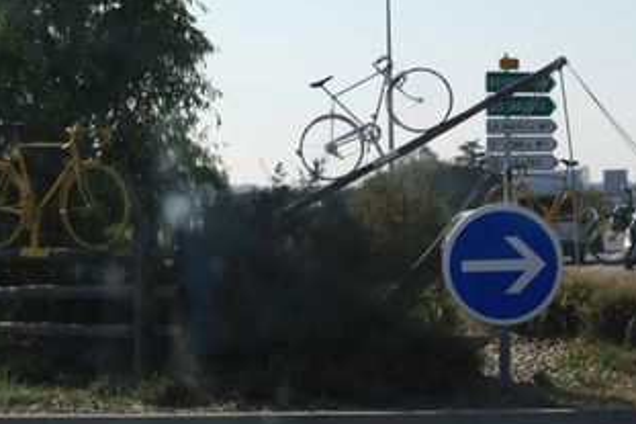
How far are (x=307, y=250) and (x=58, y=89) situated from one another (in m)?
3.88

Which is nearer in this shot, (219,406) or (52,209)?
(219,406)

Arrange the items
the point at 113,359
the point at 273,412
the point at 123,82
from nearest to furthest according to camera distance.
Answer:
1. the point at 273,412
2. the point at 113,359
3. the point at 123,82

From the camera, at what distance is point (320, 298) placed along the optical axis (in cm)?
1219

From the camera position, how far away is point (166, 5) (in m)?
15.3

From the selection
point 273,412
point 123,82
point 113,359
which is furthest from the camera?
point 123,82

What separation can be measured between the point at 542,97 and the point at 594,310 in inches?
117

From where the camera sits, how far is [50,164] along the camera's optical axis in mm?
14835

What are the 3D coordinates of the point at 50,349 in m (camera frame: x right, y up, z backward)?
(-2.34, -1.20, -13.34)

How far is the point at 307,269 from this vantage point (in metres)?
12.3

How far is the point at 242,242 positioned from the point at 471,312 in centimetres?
226

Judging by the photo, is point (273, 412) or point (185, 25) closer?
point (273, 412)

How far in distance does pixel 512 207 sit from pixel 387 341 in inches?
57.3

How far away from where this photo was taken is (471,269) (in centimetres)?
1123

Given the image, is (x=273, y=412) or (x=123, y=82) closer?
(x=273, y=412)

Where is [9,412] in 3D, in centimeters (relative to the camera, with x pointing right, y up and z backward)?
(-228, -148, -1129)

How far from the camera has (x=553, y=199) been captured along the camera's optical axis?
942 inches

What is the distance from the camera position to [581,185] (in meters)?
27.1

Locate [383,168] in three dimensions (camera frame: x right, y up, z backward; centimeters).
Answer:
(66, 43, -1530)

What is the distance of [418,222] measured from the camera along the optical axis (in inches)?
523

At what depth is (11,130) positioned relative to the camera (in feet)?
46.7

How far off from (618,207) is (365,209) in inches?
849

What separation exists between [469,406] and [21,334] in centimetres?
429
